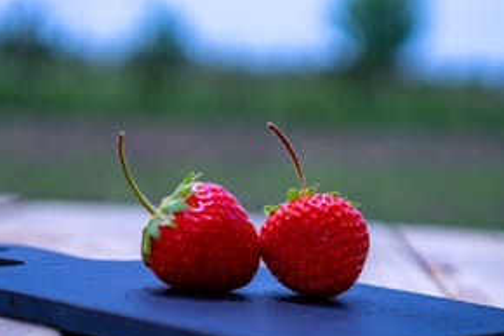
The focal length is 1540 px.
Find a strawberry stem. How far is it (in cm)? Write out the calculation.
Pixel: (131, 178)
Endpoints: (117, 136), (152, 215)
Span in the image = √((152 − 117)² + (215 − 136)²) = 86 px
True span ≈ 2.7 cm
Distance = focal length × true span ÷ span in the image = 1540 × 2.7 ÷ 86 = 48.3 cm
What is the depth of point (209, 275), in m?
0.469
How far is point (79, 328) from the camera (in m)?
0.425
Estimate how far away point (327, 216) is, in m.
0.478
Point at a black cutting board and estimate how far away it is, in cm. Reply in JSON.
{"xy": [244, 317], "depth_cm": 42.3}
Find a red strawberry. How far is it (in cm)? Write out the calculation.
Pixel: (313, 237)
Endpoints: (271, 122), (334, 295)
Span in the image = √((334 − 271)² + (295 − 122)²) = 184 px
True span ≈ 5.7 cm
Distance = focal length × true span ÷ span in the image = 1540 × 5.7 ÷ 184 = 47.7 cm
